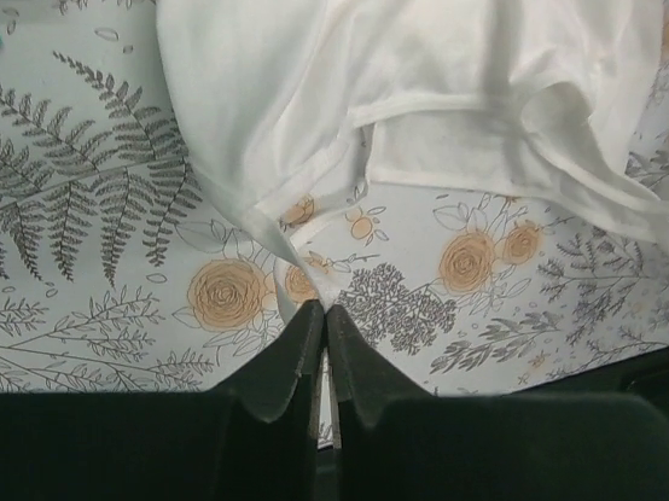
1. what is distance between point [627, 155] and point [198, 204]
Give it in cm. Roughly is fine. Answer in a sentence.
The vector from point [627, 155] to point [198, 204] has a length of 26 cm.
2. Find the distance between point [199, 127] and point [246, 379]. Give it in cm. Roughly is fine. Answer in a sentence.
The estimated distance from point [246, 379] to point [199, 127] is 13 cm.
3. Work out how far point [365, 275] is from the camera's viewpoint. Give it in cm. Roughly is fine. Answer in a sentence.
Point [365, 275] is at a depth of 27 cm.
4. Which is nearer to us in this shot, point [199, 127] or point [537, 219]? Answer in a sentence.
Weighing point [199, 127] against point [537, 219] for camera distance, the nearer is point [199, 127].
5. Camera-to-point [198, 204] range, in cm? Roughly is fine. Answer in a sentence.
The z-distance from the camera to point [198, 204] is 23 cm.
6. What distance is point [170, 418] from the camera at, in cm? Roughly is fine. Answer in a sentence.
Point [170, 418] lies at roughly 3 cm from the camera.
7. Which is nearest the camera out of point [627, 155] and point [246, 379]? Answer in a sentence.
Of point [246, 379] and point [627, 155], the one nearer the lens is point [246, 379].
